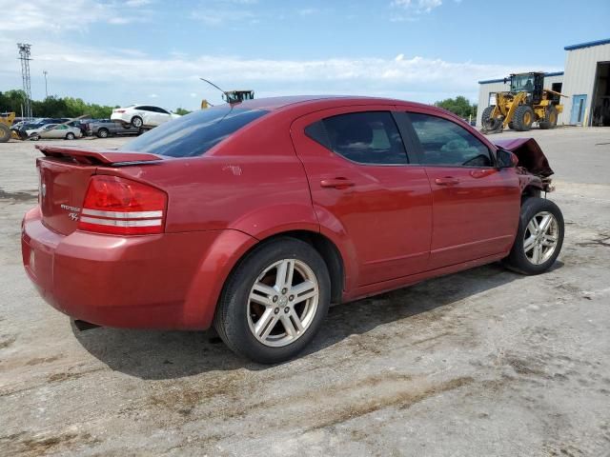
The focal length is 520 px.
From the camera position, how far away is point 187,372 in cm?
294

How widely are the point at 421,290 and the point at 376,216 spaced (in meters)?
1.32

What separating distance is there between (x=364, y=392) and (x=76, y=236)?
168cm

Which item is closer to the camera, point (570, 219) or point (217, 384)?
point (217, 384)

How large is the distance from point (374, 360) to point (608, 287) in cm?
260

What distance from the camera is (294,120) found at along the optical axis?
3166 millimetres

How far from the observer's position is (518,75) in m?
29.6

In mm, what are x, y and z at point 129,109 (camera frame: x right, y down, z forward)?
(-11107, -7555, 32656)

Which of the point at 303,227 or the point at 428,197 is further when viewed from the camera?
the point at 428,197

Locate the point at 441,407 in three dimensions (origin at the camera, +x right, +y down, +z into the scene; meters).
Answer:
(0.69, 0.90, 2.59)

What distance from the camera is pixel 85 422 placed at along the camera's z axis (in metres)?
2.44

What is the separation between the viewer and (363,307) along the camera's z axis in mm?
4012

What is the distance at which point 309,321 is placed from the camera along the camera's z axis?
314 centimetres

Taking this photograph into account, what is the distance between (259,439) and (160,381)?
0.80 meters

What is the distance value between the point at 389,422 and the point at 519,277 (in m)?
2.83

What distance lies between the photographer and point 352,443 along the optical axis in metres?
2.30

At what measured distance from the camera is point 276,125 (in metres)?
3.09

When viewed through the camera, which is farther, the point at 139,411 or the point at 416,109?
the point at 416,109

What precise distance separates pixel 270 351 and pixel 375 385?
2.04 ft

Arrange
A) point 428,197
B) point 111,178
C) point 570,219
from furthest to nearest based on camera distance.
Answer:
point 570,219 > point 428,197 > point 111,178

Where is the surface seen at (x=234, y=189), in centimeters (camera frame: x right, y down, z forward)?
(-37, -20, 273)

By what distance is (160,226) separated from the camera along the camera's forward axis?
253cm

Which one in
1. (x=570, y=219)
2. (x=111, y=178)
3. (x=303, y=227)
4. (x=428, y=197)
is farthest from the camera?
(x=570, y=219)
